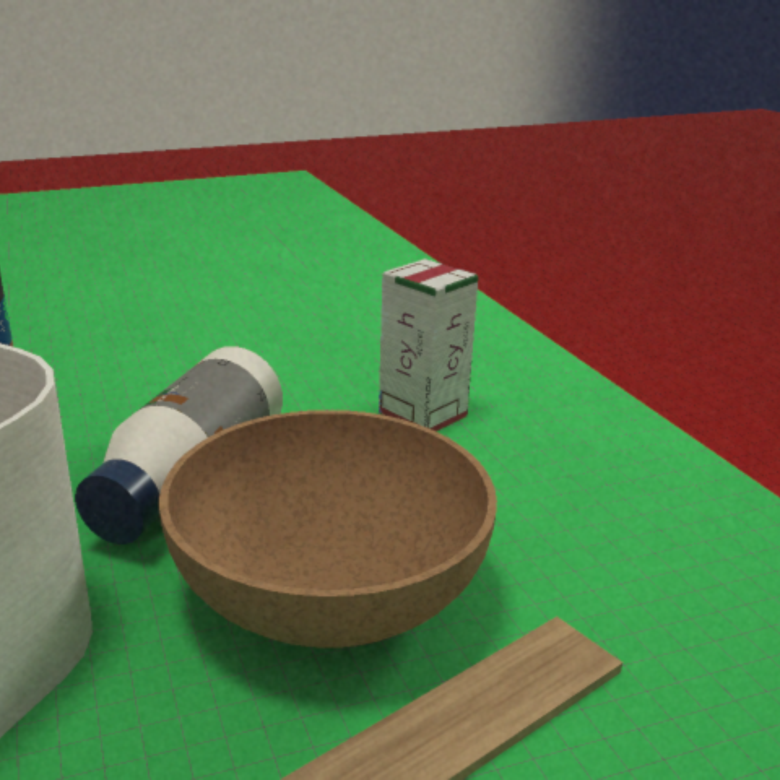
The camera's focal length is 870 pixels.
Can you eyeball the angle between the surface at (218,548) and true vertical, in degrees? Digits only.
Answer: 49
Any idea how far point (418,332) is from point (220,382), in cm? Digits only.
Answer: 9.6
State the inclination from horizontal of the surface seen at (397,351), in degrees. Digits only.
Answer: 90
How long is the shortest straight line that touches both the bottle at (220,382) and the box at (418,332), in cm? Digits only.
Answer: 5.4
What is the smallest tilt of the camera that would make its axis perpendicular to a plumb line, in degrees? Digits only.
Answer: 26
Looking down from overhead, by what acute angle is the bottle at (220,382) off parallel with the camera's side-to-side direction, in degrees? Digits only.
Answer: 72
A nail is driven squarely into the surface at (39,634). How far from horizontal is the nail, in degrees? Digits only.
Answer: 0
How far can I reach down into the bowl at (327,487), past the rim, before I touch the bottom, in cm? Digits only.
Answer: 4.1
